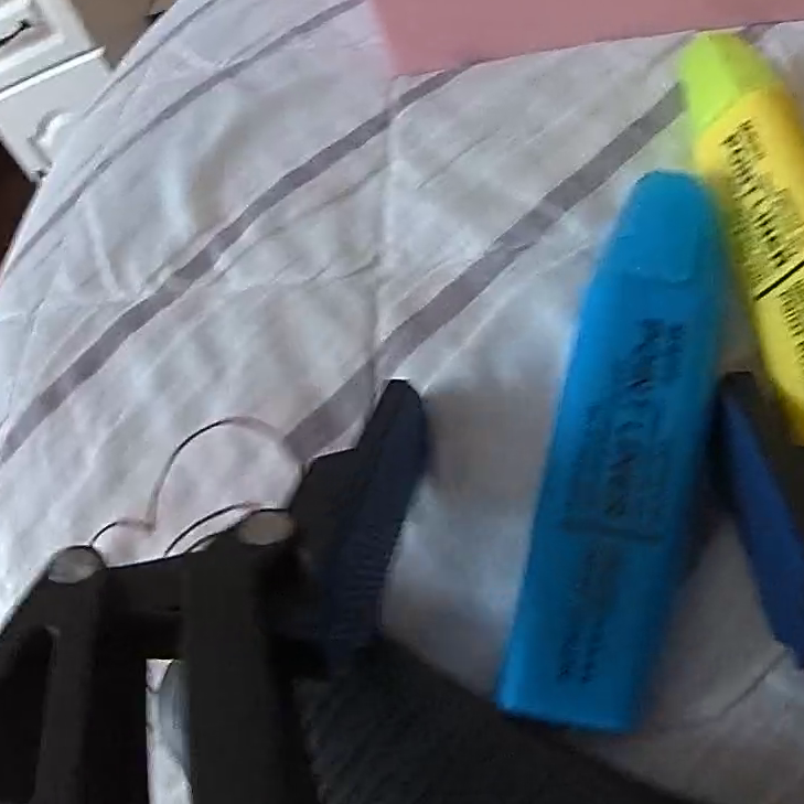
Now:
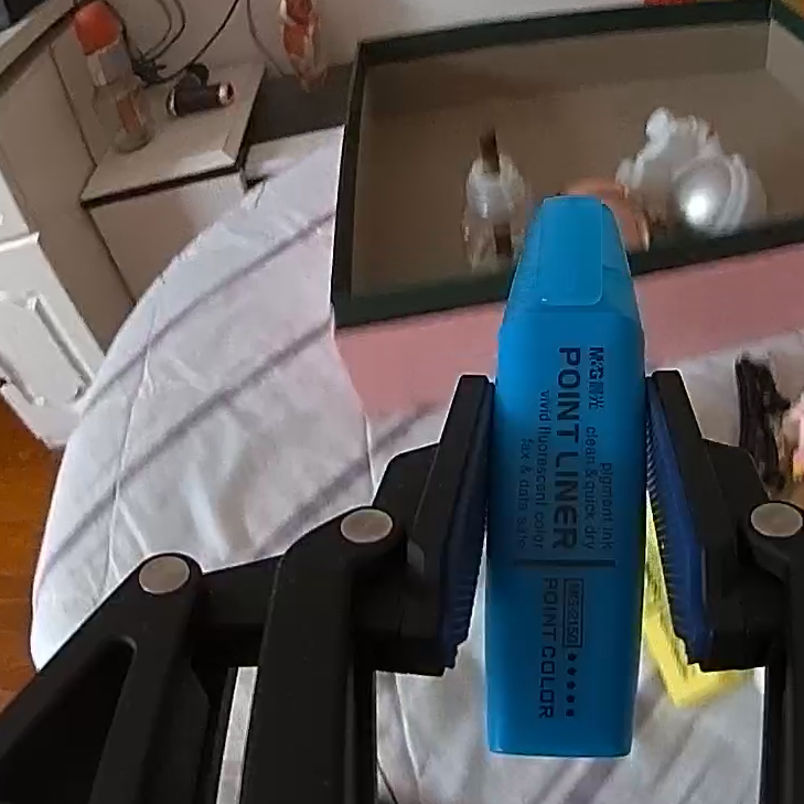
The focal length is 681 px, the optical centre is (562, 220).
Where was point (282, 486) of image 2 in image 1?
[277, 151]
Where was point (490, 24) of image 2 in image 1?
out of view
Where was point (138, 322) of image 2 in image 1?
[155, 31]
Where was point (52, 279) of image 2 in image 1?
hidden
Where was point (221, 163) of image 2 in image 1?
out of view
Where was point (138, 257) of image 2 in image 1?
hidden
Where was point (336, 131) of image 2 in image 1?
out of view
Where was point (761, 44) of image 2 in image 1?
out of view
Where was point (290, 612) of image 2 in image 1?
on the gripper
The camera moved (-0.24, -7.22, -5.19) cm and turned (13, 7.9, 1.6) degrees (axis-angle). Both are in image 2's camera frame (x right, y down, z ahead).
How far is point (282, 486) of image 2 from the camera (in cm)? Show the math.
Match in image 1: (277, 151)
Lens distortion: too large to triangulate
Estimated depth ≈ 21.3 cm
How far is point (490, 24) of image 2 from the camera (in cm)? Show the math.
Match in image 1: out of view, so can't triangulate
Estimated depth ≈ 40.2 cm
